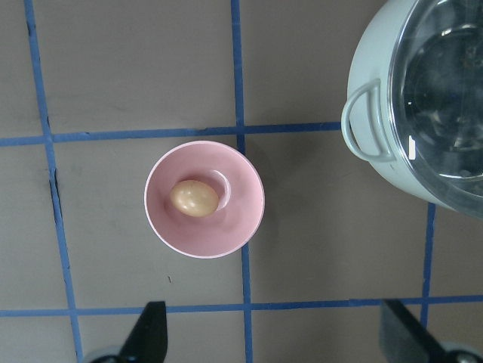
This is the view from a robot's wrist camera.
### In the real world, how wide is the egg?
0.057 metres.

